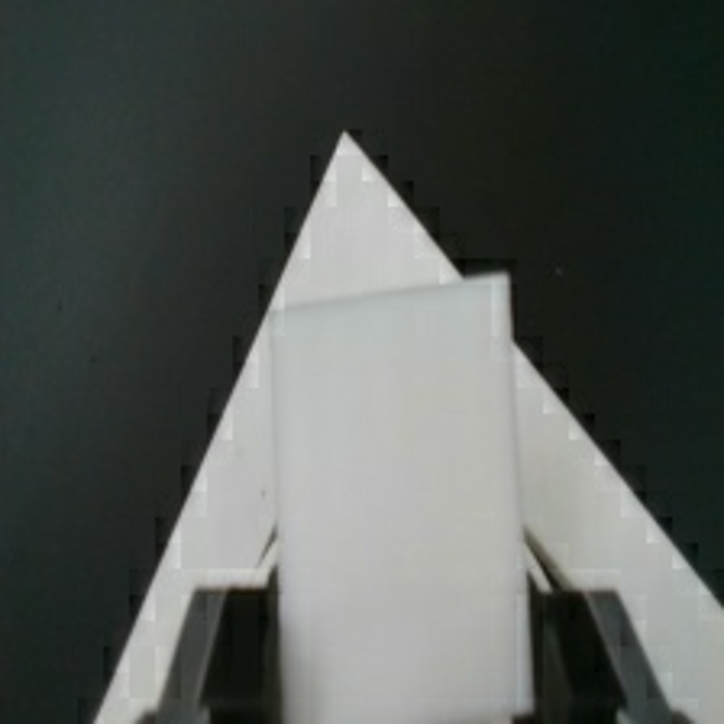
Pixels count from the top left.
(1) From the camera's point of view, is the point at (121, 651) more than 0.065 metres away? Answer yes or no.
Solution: Yes
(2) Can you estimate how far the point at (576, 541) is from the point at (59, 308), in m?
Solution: 0.16 metres
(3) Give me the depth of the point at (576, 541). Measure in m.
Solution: 0.13 metres
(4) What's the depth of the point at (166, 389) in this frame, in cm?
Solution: 16 centimetres
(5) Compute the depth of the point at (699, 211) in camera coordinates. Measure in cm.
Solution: 17 centimetres
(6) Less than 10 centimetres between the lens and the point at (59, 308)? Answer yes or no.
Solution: No
